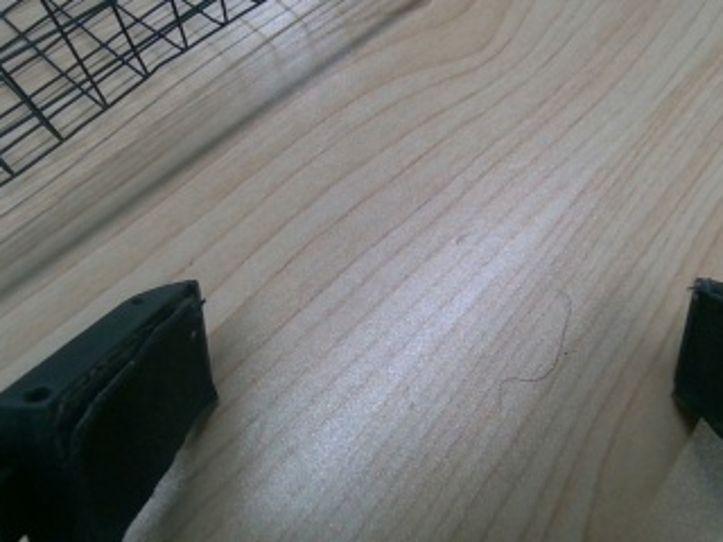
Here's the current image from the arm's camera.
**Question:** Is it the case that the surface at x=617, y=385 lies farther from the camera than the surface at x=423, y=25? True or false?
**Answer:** false

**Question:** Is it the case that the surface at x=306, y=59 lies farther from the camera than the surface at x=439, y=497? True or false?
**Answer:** true

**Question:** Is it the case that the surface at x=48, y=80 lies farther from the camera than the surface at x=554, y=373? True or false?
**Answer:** true

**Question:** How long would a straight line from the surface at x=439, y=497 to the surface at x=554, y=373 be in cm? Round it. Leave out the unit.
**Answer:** 3

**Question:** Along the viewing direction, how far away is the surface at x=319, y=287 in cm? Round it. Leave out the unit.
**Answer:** 11

